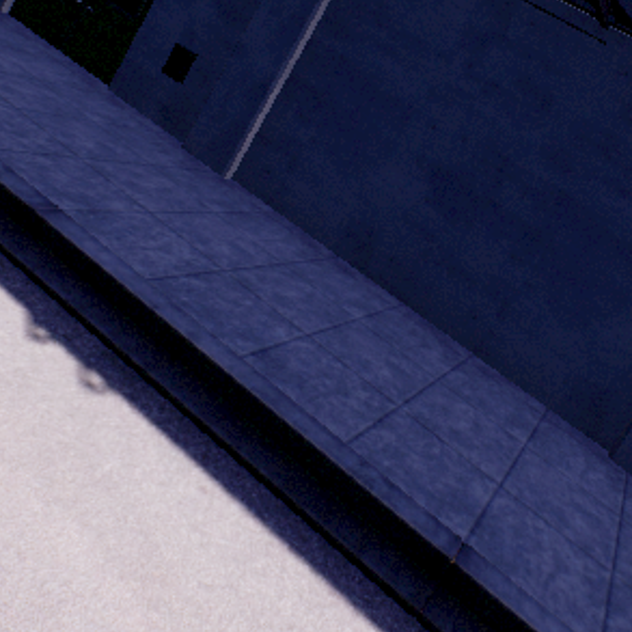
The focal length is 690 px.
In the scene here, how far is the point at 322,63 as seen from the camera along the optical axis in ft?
34.1

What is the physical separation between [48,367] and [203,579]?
2.06 meters

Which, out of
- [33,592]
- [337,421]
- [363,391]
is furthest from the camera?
[363,391]

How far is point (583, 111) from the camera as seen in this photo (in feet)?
28.3

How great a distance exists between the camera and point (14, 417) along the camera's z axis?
5251 mm

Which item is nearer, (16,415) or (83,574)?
(83,574)

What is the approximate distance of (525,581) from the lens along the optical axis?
5839 millimetres

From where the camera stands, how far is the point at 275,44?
1051 cm

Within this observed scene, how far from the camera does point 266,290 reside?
27.2 ft

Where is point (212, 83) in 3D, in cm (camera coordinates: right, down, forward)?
(-168, -387, 1138)

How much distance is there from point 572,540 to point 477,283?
12.8 ft

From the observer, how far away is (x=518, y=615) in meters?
5.42

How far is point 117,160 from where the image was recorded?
9.55m

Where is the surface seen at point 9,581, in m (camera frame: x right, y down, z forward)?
(-1.50, 1.28, 4.27)

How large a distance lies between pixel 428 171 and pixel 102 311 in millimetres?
5075

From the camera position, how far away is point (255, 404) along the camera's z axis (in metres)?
6.27

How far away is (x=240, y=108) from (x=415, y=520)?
7.35m

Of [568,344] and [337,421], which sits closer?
[337,421]

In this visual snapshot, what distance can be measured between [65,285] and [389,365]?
345 cm

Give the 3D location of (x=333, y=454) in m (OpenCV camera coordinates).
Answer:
(0.20, 1.07, 6.05)

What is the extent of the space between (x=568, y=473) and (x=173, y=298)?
4.74 m

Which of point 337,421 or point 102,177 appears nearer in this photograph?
point 337,421

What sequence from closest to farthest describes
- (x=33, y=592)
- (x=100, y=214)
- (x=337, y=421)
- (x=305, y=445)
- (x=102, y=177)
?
(x=33, y=592) → (x=305, y=445) → (x=337, y=421) → (x=100, y=214) → (x=102, y=177)
